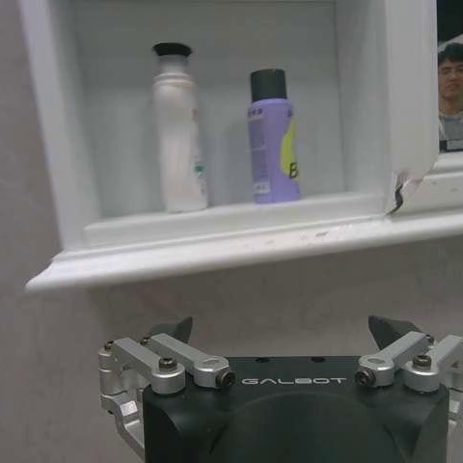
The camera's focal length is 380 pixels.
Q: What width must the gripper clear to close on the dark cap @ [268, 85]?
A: 3.1 centimeters
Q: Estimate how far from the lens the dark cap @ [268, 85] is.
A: 33.6 centimeters
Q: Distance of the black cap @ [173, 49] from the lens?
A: 31.6 centimeters
